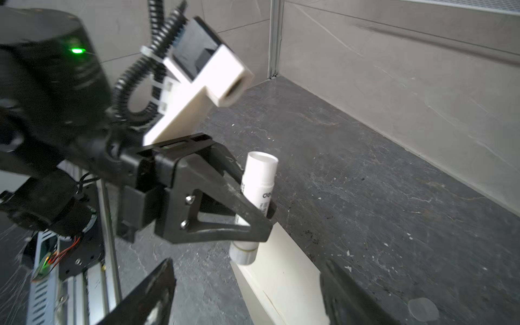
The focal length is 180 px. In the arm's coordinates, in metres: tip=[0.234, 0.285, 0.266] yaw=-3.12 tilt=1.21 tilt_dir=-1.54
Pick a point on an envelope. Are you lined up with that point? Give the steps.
Envelope: pixel (283, 270)
Where the gripper would land if lowered straight down: (251, 317)
Offset right in the picture ≈ 0.058 m
Offset up in the picture ≈ 0.060 m
Picture right, in the arm's axes = (cos(yaw), sin(yaw)) = (cos(-3.12), sin(-3.12)) = (-1.000, -0.022)
Picture up, in the arm's axes = (-sin(yaw), cos(yaw)) = (0.022, -1.000)
Move = offset right · picture right + offset up · picture up = 0.058 · (-1.000, -0.022) + 0.060 · (0.022, -1.000) = (-0.057, -0.061) m
Goal = tip + move = (0.234, 0.285) + (-0.057, -0.061) = (0.177, 0.224) m
Length of the move = √((-0.057)² + (-0.061)²) = 0.083 m
Lined up (within 0.02 m)? 0.083 ≥ 0.02, so no
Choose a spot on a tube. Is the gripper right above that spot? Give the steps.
Tube: pixel (260, 174)
Where the gripper would land if lowered straight down: (251, 317)
Offset right in the picture ≈ 0.010 m
Offset up in the picture ≈ 0.057 m
Picture right, in the arm's axes = (cos(yaw), sin(yaw)) = (cos(-3.12), sin(-3.12)) = (-1.000, -0.022)
Picture up, in the arm's axes = (-sin(yaw), cos(yaw)) = (0.022, -1.000)
Move = offset right · picture right + offset up · picture up = 0.010 · (-1.000, -0.022) + 0.057 · (0.022, -1.000) = (-0.009, -0.057) m
Goal = tip + move = (0.234, 0.285) + (-0.009, -0.057) = (0.225, 0.228) m
Length of the move = √((-0.009)² + (-0.057)²) = 0.058 m
Lined up (within 0.02 m)? 0.058 ≥ 0.02, so no
